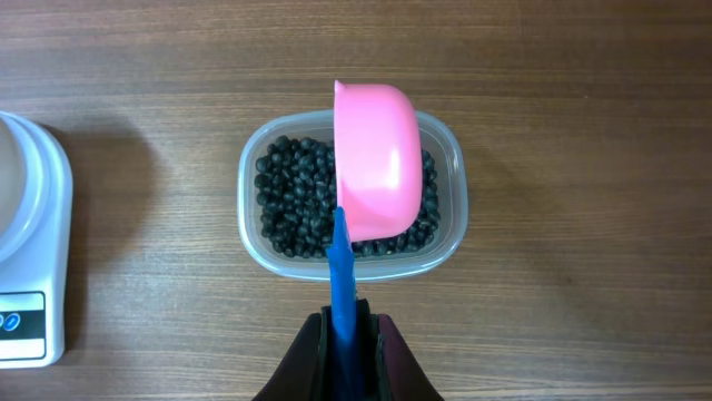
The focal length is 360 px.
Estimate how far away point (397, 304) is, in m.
0.309
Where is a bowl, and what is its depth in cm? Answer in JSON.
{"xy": [309, 124], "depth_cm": 26.3}
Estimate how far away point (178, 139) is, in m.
0.336
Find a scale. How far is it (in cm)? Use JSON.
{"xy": [36, 173], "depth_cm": 29.5}
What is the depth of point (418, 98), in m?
0.337
